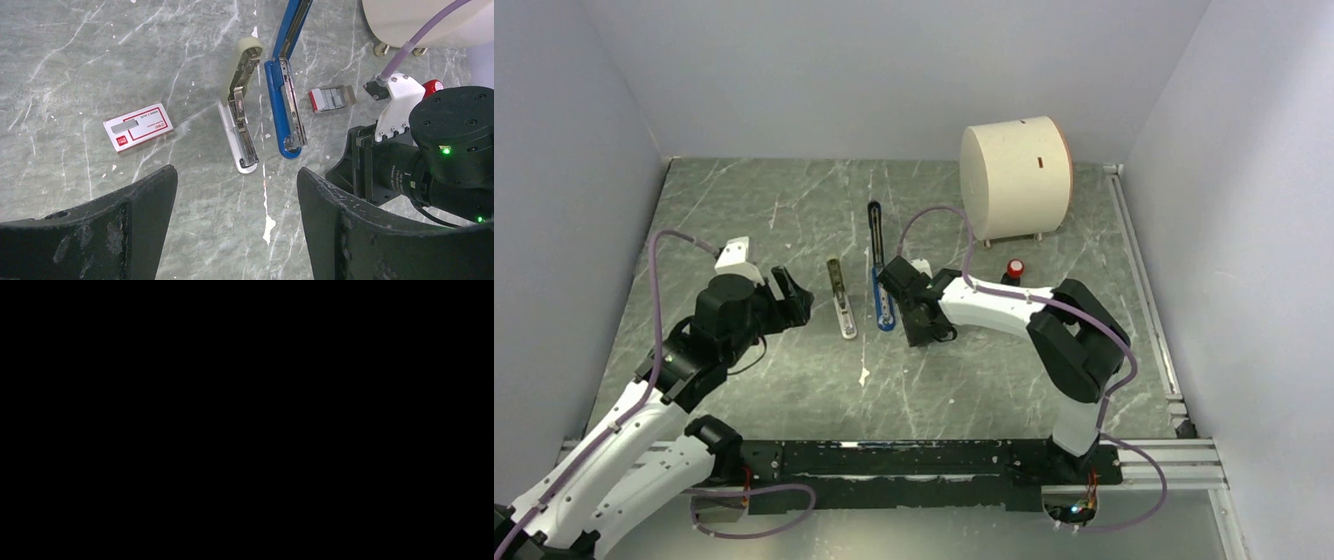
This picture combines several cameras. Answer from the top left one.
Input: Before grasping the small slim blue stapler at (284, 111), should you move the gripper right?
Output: Yes.
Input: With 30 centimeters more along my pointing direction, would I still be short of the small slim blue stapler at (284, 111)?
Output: No.
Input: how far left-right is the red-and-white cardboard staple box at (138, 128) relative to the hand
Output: Left: 11.9 centimeters.
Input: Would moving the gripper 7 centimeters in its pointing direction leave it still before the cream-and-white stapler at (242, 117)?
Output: Yes.
